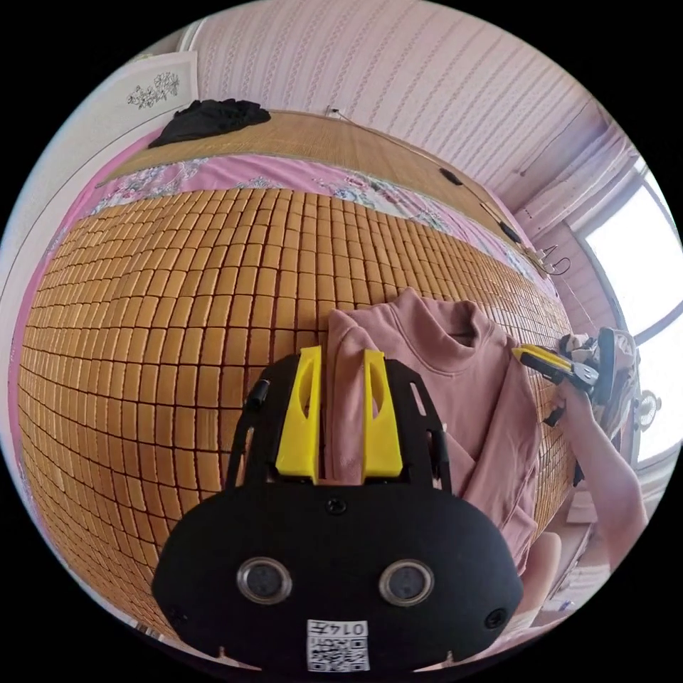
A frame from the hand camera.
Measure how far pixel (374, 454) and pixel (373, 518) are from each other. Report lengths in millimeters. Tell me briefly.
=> The real-world distance between pixel (374, 454) and pixel (373, 518) is approximately 25 millimeters.
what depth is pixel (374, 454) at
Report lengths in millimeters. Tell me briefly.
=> The camera is separated from pixel (374, 454) by 66 millimeters.
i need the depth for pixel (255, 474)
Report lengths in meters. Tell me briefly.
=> The distance between the lens and pixel (255, 474) is 0.057 meters.
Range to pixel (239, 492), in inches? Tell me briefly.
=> From the lens, pixel (239, 492) is about 1.8 inches away.
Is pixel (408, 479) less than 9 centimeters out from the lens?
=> Yes
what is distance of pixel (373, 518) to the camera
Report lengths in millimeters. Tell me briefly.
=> From where the picture was taken, pixel (373, 518) is about 42 millimeters away.
